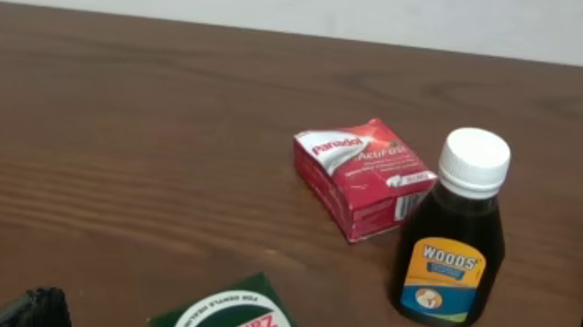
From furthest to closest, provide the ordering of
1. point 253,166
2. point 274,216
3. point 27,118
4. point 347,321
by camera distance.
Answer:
point 27,118 > point 253,166 > point 274,216 > point 347,321

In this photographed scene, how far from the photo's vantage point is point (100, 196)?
373mm

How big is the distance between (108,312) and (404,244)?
160 millimetres

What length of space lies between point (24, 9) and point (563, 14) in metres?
0.612

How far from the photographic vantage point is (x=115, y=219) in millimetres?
355

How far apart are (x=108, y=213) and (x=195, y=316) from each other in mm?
125

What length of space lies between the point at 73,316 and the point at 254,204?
5.10 inches

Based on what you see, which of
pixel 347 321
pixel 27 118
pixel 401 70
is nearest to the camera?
pixel 347 321

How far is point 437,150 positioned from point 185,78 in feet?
0.800

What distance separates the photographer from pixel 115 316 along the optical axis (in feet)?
0.969

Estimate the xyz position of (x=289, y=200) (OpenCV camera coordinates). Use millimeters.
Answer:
(-1, 25, 377)

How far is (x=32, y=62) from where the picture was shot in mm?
528

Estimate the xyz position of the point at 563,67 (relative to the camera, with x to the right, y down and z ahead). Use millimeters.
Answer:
(300, -106, 573)

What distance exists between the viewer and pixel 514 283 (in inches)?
12.76

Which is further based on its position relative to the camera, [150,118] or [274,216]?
[150,118]

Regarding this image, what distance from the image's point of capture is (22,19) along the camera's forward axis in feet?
2.017

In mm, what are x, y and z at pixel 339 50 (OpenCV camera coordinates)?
(53, -124, 582)

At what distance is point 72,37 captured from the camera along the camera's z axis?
58.0 centimetres

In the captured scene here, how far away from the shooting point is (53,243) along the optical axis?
13.27 inches

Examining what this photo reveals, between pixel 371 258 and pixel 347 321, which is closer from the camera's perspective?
pixel 347 321

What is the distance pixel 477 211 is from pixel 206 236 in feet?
0.562

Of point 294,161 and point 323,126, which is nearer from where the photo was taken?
point 294,161

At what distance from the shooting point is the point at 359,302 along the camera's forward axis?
1.012ft
